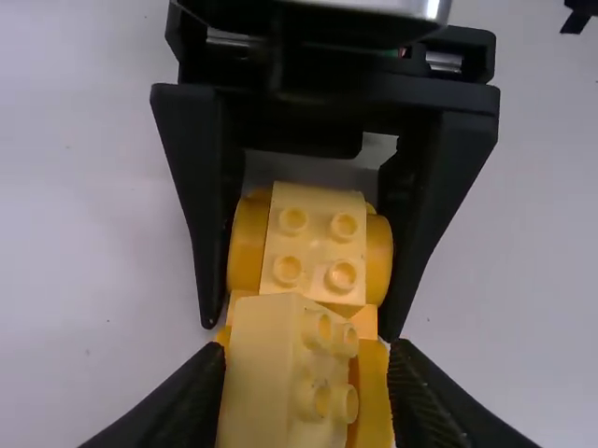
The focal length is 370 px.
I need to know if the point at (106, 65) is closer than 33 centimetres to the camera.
yes
